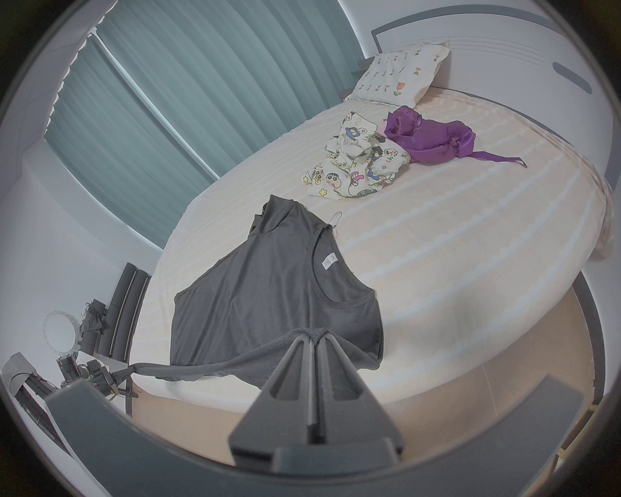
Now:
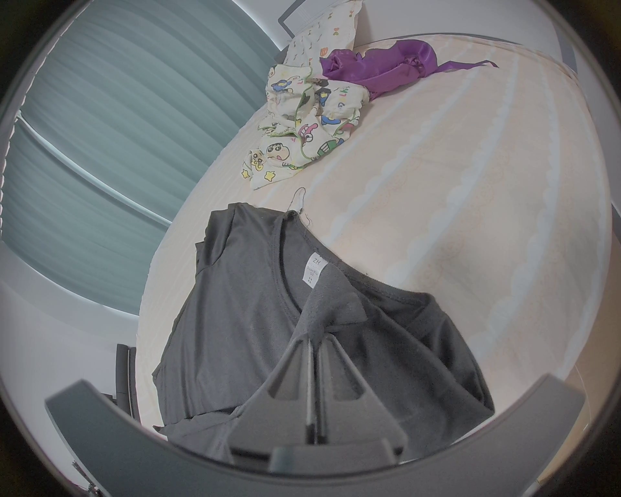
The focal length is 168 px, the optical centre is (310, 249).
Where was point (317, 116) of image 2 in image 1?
[366, 169]
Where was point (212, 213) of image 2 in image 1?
[272, 196]
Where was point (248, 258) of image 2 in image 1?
[294, 240]
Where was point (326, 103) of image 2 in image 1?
[376, 161]
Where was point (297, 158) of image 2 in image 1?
[344, 190]
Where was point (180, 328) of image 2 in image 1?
[224, 266]
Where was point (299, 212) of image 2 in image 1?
[333, 226]
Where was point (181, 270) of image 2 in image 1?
[229, 225]
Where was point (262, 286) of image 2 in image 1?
[298, 259]
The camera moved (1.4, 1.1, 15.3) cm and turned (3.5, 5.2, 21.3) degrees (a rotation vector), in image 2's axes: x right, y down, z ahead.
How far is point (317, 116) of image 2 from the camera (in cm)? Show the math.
In image 1: (366, 169)
Lens distortion: too large to triangulate
Depth by eye ≈ 21.3 cm
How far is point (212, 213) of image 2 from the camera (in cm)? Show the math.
In image 1: (272, 196)
Lens distortion: too large to triangulate
Depth by eye ≈ 35.8 cm
